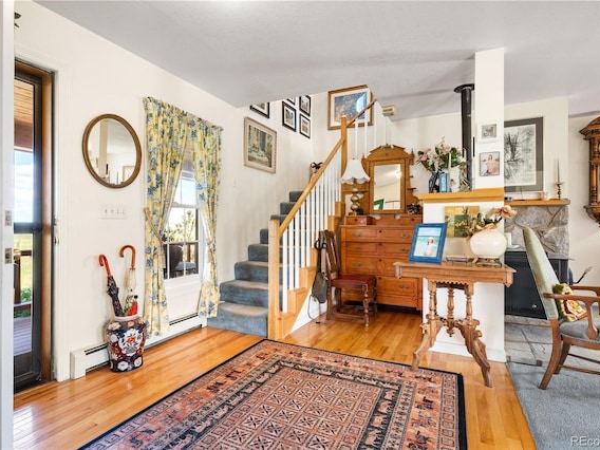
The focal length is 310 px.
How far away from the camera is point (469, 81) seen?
3.15 m

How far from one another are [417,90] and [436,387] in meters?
2.90

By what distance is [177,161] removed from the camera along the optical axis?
293 cm

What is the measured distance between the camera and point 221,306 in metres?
3.36

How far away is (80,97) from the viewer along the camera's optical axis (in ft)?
7.50

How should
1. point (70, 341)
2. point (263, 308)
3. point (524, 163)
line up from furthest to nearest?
point (524, 163) > point (263, 308) > point (70, 341)

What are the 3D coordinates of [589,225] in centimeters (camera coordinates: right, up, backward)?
(388, -1, -415)

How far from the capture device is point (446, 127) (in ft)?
14.1

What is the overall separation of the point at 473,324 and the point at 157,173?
2809 millimetres

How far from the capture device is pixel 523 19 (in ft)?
7.01

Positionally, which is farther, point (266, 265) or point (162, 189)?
point (266, 265)

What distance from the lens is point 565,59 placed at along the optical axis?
2704mm

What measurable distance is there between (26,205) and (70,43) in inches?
46.4

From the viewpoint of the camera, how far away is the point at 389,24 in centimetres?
220

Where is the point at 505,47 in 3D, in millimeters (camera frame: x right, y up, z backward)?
(1645, 1425, -2488)

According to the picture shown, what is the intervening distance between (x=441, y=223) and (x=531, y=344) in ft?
4.96

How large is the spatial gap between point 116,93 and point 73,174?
2.55 ft

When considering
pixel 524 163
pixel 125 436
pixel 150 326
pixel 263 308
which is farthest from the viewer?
pixel 524 163

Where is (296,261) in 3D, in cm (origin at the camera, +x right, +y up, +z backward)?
(-4, -39, -331)

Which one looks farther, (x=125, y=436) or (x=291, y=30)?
(x=291, y=30)

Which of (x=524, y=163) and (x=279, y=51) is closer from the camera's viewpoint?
(x=279, y=51)

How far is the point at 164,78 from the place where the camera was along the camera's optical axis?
9.63ft

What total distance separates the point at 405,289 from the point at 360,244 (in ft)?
2.50
